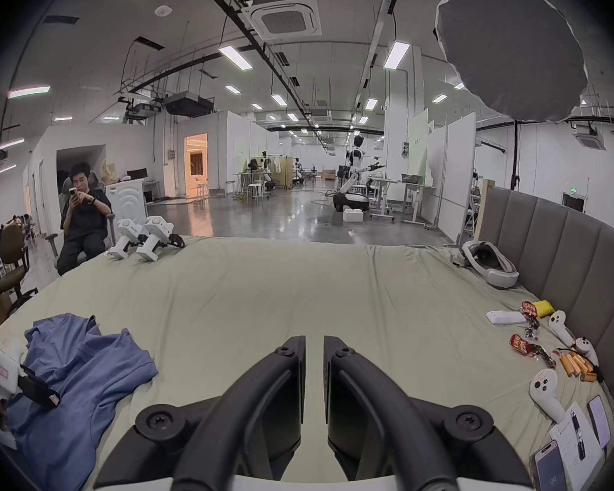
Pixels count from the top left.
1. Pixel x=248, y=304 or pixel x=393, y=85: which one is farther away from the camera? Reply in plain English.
Comparing pixel x=393, y=85 and pixel x=248, y=304, the more distant object is pixel x=393, y=85.
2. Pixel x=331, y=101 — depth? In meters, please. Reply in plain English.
From the lens, pixel x=331, y=101 is about 6.25 m away.
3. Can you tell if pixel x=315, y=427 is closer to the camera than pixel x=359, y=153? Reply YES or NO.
YES
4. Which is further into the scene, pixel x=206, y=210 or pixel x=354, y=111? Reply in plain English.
Seen from the camera, of pixel x=206, y=210 and pixel x=354, y=111 the further one is pixel x=354, y=111.
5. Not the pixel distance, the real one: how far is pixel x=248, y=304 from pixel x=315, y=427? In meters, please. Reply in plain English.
Between pixel x=248, y=304 and pixel x=315, y=427, the distance is 0.33 m.
